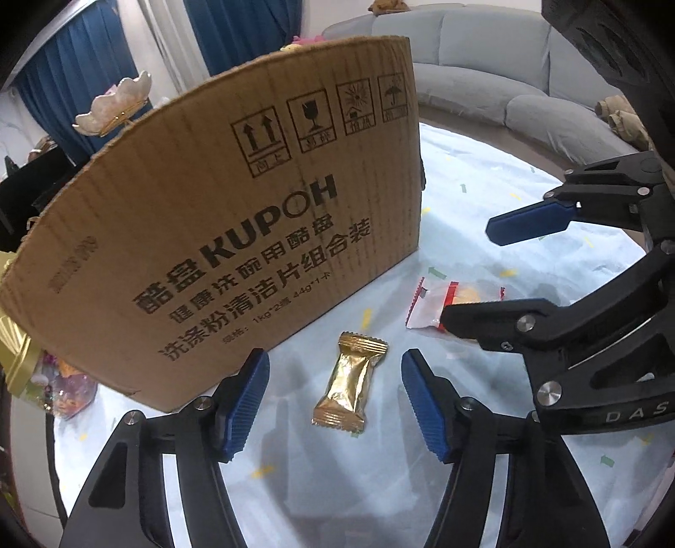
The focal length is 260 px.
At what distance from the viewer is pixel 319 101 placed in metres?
0.081

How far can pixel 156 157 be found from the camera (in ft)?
0.205

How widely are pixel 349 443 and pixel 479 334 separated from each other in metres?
0.089

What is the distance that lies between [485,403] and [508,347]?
6.4cm

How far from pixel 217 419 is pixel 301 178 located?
95 millimetres

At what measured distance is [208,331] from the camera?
0.123m

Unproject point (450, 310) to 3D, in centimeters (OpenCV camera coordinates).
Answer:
(5.0, 1.0, 10.4)

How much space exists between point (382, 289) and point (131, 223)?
0.502ft

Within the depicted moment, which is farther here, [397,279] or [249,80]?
[397,279]

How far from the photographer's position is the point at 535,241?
169 mm

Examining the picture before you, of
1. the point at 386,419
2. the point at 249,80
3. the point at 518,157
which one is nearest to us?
the point at 249,80

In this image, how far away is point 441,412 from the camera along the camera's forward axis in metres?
0.070

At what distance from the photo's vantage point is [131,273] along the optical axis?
0.079m

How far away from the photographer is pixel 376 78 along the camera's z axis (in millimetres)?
83

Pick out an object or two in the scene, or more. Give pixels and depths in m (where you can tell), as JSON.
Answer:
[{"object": "gold foil snack", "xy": [350, 386], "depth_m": 0.134}, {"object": "brown cardboard box", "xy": [220, 236], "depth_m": 0.096}, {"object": "purple bag", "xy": [72, 392]}]

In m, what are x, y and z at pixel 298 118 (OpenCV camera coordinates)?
(-0.014, -0.063, 0.082)

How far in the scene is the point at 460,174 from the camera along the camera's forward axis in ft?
0.799

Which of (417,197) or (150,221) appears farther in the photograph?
(417,197)
